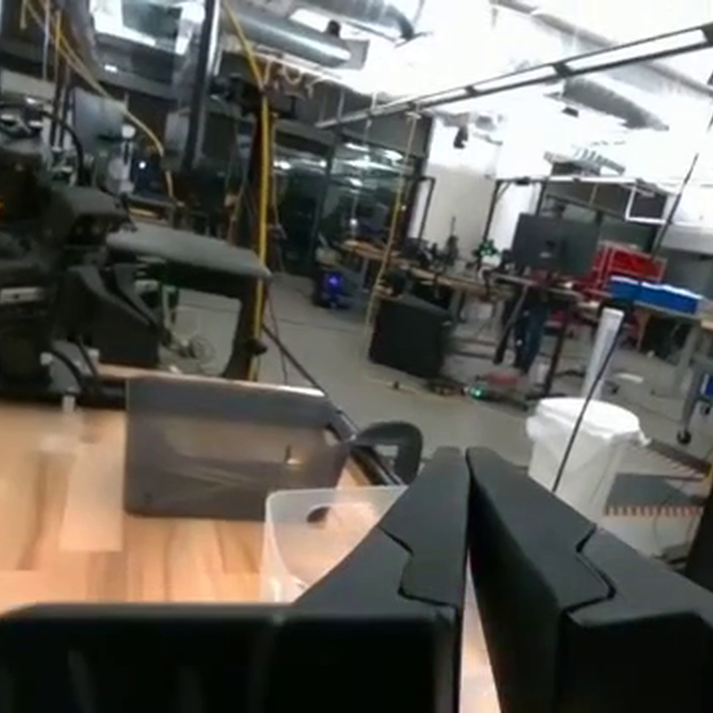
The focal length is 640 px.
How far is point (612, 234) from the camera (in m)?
5.28
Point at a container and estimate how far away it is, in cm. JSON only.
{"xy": [611, 424], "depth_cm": 257.4}
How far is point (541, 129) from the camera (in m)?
5.28
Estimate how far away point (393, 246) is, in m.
5.58
